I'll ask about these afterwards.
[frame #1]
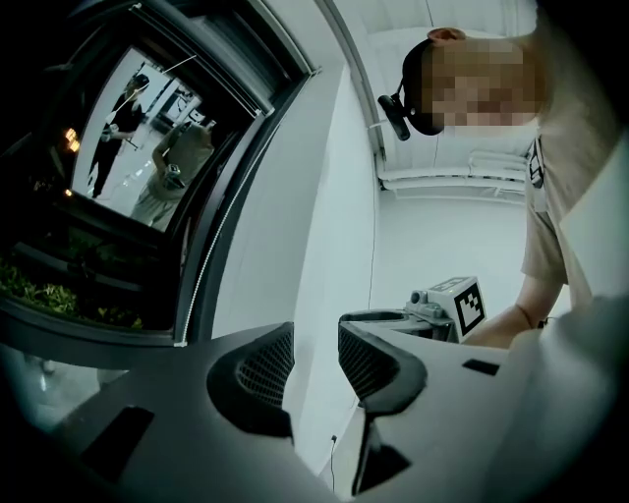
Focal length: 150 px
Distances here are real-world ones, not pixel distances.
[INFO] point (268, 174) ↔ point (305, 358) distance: 1.4 feet.
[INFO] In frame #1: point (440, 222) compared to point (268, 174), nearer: Point (268, 174).
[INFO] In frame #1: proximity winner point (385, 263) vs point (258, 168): Point (258, 168).
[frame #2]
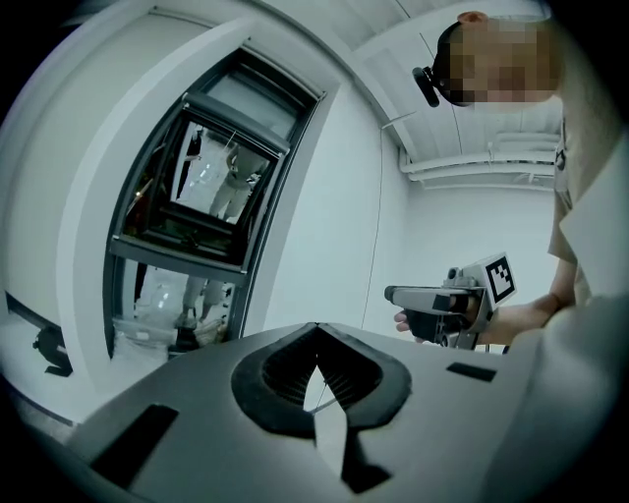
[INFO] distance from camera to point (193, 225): 3.2 feet.
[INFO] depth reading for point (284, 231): 2.2 feet.
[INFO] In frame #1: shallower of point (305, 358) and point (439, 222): Point (305, 358).
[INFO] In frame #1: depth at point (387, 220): 5.6 feet.
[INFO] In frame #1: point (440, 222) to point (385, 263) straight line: 2.8 feet.
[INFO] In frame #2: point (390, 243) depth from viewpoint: 4.4 feet.
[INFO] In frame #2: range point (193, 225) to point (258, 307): 2.9 feet.
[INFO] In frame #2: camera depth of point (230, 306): 3.1 feet.
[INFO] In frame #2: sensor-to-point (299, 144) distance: 2.9 feet.
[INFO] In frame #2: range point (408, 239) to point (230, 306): 6.5 feet.
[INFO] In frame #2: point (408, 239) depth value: 5.4 feet.
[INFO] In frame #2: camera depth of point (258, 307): 2.3 feet.
